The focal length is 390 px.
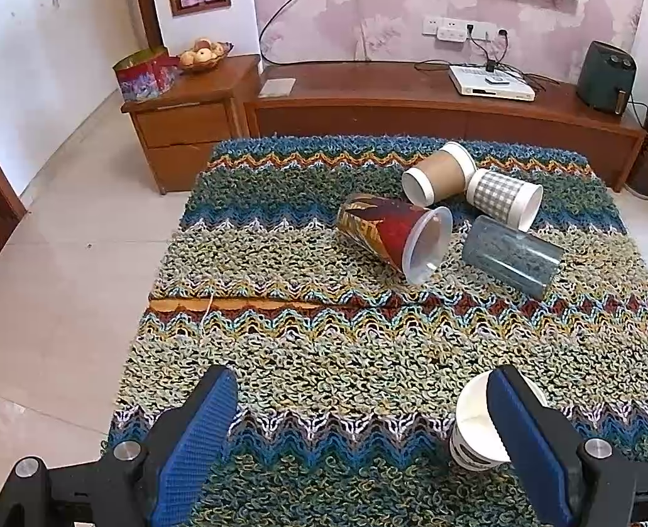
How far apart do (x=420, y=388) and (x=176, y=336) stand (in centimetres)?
26.6

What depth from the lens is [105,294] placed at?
130.3cm

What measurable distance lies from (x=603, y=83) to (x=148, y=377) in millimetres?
1830

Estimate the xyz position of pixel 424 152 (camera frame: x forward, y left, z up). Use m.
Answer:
(0.588, -0.159, 0.179)

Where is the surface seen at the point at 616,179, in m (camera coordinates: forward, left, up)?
(1.416, -1.371, 0.409)

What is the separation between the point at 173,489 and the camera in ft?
0.229

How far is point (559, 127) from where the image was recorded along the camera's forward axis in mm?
1280

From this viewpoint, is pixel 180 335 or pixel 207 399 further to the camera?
pixel 180 335

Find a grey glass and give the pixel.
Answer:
(511,257)

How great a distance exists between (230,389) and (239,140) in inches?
23.79

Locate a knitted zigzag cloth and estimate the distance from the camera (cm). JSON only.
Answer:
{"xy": [357, 351], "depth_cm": 37.8}

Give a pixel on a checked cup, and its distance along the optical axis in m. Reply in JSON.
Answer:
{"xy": [505, 199], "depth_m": 0.428}

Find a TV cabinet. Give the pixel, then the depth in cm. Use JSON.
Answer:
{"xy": [420, 106], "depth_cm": 131.6}

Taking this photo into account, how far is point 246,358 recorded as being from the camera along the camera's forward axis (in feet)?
1.256

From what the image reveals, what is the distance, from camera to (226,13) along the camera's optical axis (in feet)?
4.462

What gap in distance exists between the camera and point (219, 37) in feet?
4.732

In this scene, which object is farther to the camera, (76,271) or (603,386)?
(76,271)

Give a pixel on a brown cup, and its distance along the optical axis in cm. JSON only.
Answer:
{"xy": [436, 172], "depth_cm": 46.5}

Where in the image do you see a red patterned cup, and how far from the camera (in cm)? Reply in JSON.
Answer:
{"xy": [395, 235], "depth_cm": 38.6}

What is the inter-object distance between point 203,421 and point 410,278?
32.4 centimetres

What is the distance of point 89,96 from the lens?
7.097ft

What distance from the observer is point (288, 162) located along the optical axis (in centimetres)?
59.2
